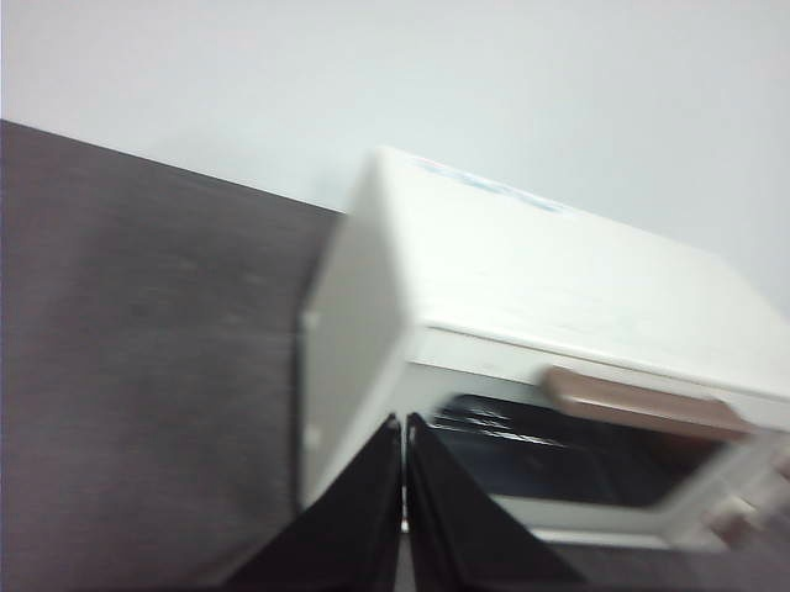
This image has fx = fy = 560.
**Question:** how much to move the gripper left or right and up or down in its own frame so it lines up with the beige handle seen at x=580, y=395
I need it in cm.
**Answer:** 8.7 to the right, then 7.3 down

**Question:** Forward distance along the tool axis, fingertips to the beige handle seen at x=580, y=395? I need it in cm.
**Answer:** 14.0

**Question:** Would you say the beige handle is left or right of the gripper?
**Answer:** right

